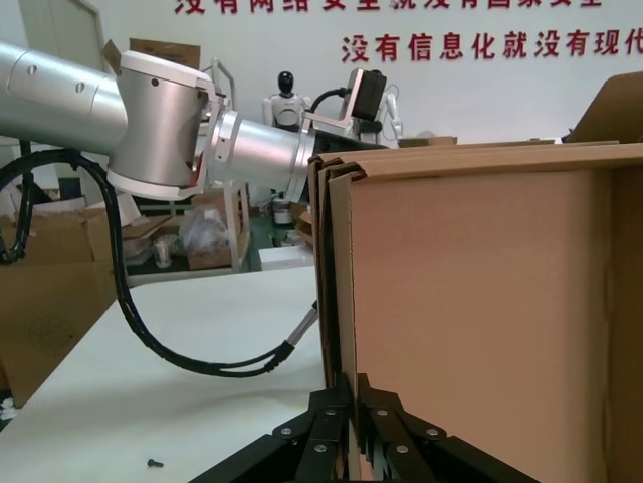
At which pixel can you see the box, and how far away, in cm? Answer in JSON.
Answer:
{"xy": [472, 322], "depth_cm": 22.9}

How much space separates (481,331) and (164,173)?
28.3cm

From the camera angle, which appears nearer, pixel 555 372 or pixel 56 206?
pixel 555 372

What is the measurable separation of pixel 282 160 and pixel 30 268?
55.05 inches

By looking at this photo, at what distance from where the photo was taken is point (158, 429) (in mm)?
376

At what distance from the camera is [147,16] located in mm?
3347

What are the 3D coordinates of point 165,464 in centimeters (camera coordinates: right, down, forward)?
(-13.5, 18.8, 33.3)

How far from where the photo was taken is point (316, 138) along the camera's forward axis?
37.8 cm

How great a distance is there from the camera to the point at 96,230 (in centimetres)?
139.8

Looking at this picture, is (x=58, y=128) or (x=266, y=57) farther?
(x=266, y=57)

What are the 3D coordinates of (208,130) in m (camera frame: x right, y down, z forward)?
(-0.103, -0.101, 0.351)

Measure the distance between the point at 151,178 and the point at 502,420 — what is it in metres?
0.324

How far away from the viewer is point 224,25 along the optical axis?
11.449ft

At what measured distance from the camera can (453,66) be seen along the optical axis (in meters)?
4.108

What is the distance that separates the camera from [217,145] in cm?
35.3

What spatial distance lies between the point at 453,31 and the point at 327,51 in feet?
4.437

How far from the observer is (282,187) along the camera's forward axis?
384mm

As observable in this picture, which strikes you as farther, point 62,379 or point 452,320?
point 62,379
